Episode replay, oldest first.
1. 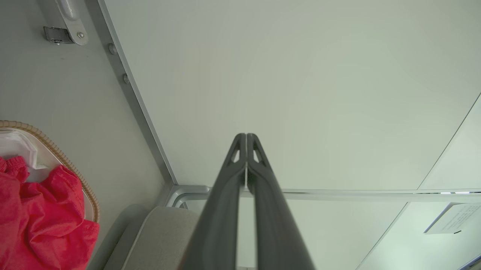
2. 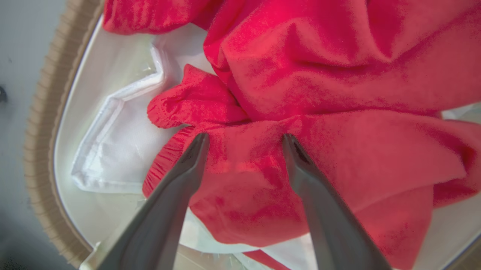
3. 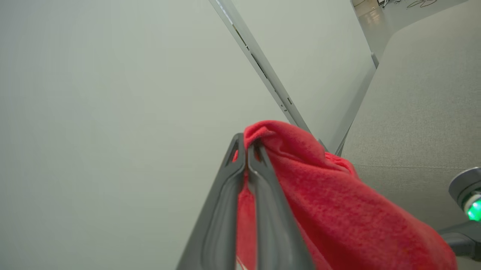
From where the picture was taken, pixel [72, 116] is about 391 mm away.
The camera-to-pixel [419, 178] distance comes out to 409 mm.
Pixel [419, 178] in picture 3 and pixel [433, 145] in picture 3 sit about 86 mm from each other.
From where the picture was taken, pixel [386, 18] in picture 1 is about 436 mm away.
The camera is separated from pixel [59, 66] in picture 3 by 378 mm.
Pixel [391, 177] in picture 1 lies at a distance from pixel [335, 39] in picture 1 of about 612 mm.
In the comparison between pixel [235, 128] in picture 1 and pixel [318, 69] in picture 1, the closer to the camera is pixel [318, 69] in picture 1.
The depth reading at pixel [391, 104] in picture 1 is 549 mm.
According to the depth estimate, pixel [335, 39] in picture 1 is 482 mm from the camera.
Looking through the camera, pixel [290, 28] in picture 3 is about 834 mm away.
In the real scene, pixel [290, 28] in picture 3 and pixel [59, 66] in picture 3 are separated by 840 mm, point to point.
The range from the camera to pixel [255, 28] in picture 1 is 499 mm.
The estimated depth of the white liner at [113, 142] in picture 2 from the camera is 121 mm.
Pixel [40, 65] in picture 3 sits 360 mm from the camera.
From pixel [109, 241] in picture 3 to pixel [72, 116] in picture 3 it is 308 mm.
